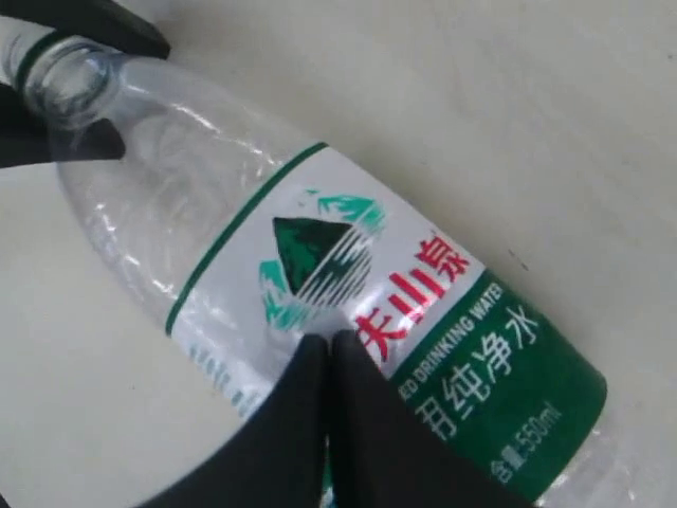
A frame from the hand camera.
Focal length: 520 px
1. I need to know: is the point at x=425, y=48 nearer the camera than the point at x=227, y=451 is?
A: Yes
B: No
B
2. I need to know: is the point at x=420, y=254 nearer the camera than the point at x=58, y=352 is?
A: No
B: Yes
B
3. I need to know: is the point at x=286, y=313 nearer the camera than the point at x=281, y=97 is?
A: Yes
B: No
A
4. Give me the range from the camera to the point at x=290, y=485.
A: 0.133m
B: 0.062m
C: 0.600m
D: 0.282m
B
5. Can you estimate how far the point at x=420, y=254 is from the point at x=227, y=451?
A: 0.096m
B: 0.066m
B
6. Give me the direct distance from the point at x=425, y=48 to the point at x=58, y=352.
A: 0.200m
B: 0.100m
A
